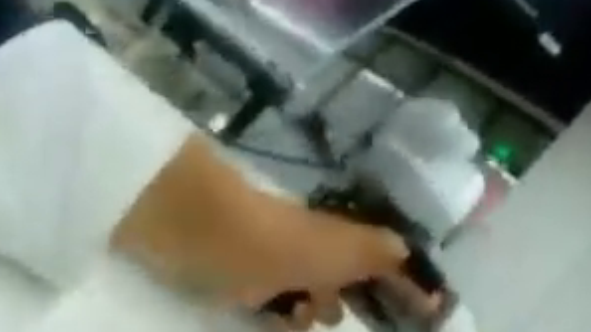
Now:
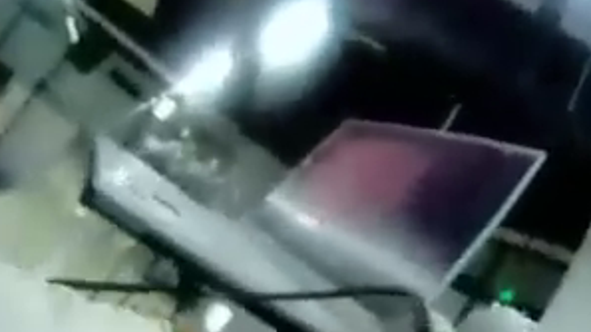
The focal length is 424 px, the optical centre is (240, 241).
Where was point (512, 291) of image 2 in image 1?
[507, 150]
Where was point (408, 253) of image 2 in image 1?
[335, 26]
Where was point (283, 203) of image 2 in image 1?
out of view
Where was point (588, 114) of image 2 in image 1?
out of view
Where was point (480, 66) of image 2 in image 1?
out of view
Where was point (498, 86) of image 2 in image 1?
out of view
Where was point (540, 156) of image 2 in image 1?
out of view
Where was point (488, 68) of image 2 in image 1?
out of view
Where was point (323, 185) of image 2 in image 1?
out of view
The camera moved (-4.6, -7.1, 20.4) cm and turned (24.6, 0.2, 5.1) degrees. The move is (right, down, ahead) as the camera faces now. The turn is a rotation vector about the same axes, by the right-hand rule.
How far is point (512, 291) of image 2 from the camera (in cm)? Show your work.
Match in image 1: (507, 150)
Lens distortion: too large to triangulate
Depth by eye ≈ 306.7 cm
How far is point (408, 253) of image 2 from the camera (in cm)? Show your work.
Match in image 1: (335, 26)
Lens distortion: too large to triangulate
Depth by eye ≈ 35.8 cm
